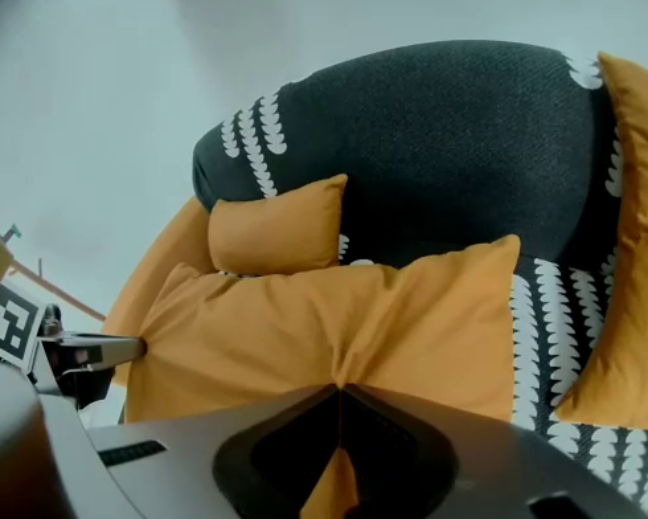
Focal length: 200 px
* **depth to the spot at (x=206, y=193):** 49.6cm
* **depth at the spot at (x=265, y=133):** 32.6cm
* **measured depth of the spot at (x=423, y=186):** 24.9cm
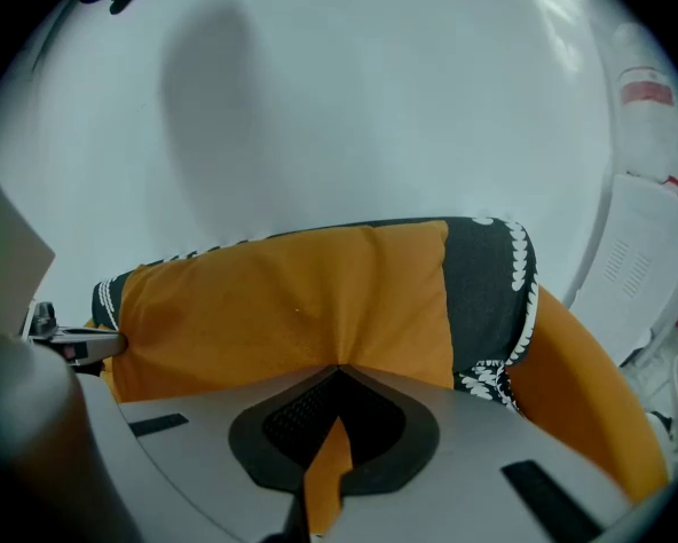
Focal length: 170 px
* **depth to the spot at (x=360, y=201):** 24.5cm
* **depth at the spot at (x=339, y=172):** 22.7cm
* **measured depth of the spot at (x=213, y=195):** 24.3cm
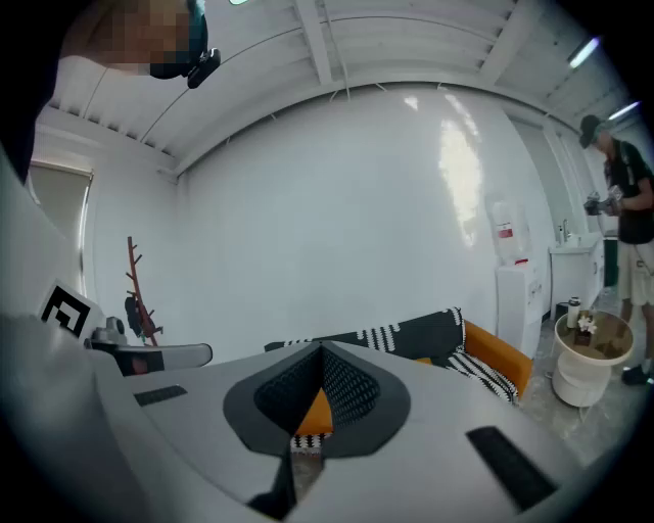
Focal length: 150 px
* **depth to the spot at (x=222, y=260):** 123.7cm
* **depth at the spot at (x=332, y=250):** 103.3cm
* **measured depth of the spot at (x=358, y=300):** 100.4cm
